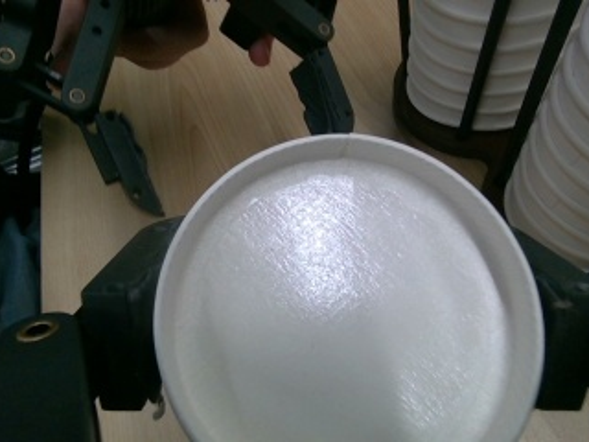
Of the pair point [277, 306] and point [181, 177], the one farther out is point [181, 177].
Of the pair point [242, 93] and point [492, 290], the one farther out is point [242, 93].
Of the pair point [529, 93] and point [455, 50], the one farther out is point [455, 50].
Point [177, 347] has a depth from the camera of 7 centimeters.
